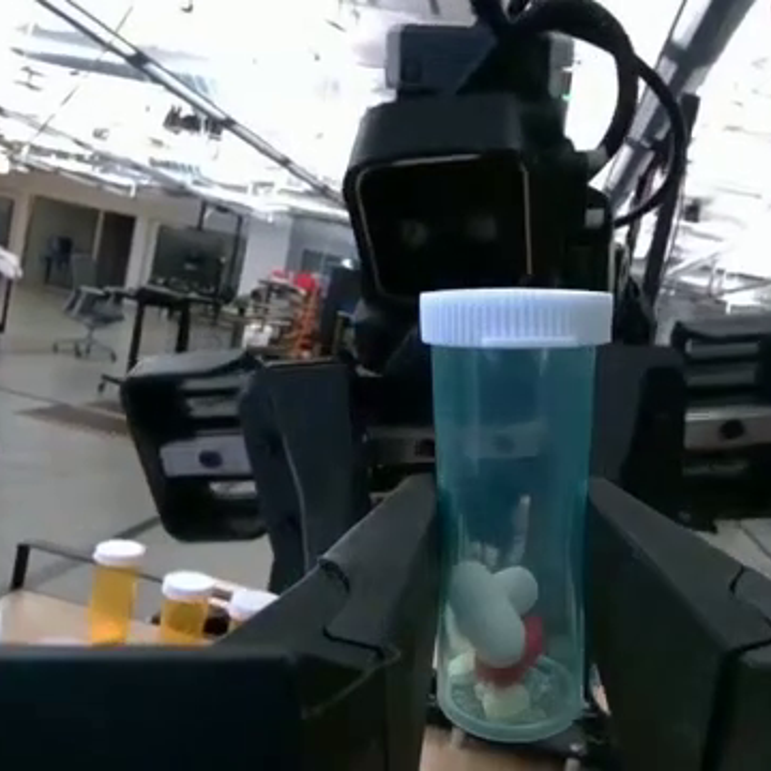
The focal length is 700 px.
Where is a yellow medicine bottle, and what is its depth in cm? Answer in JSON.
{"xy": [116, 553], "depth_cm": 40.2}
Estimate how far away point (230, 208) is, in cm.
541.3
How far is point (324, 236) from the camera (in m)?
5.500
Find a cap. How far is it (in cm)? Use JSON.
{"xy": [467, 318], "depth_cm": 9.1}
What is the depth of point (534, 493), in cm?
9.2
